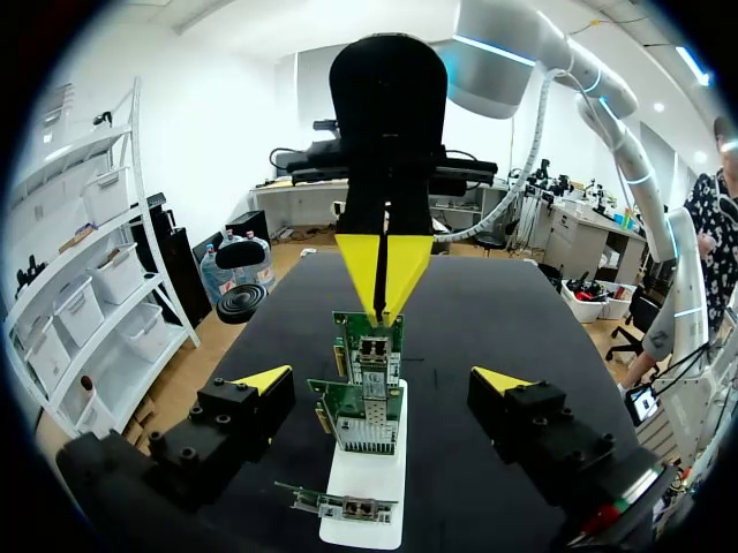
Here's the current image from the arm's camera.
Tell me how far into the scene the spot at pixel (543, 197) sits, measured from the camera. Tell me briefly. Maybe 1.71 meters.
What distance is the spot at pixel (429, 317) from the camera at? Tell me briefly. Maybe 0.44 meters.
Where along the depth axis is the spot at pixel (399, 205), counting from the camera? Tell me briefly. Looks like 0.13 meters.
the depth at the spot at pixel (512, 181)? Tell me briefly. Estimated at 2.17 meters.
what is distance of the spot at pixel (265, 135) to the camera
Tell me briefly. It's 2.44 meters away.
Give me the depth of the spot at pixel (566, 235). Tell me briefly. The camera is 1.47 meters from the spot at pixel (566, 235).
camera to the spot at pixel (536, 370) distance pls
Tell me briefly. Around 0.31 meters.
